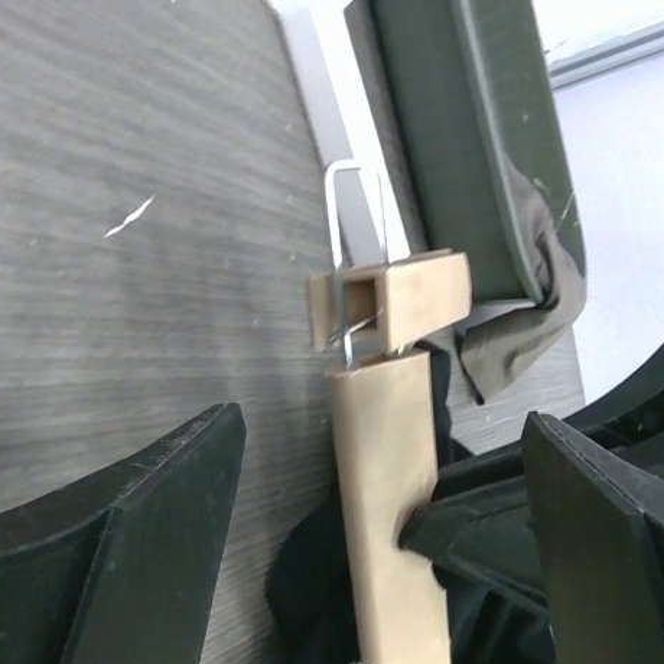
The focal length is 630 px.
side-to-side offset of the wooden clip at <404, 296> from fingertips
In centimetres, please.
0.6 centimetres to the right

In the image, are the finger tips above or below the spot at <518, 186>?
below

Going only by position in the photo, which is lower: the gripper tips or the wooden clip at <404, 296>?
the gripper tips

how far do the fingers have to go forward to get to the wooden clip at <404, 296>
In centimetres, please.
2.8 centimetres

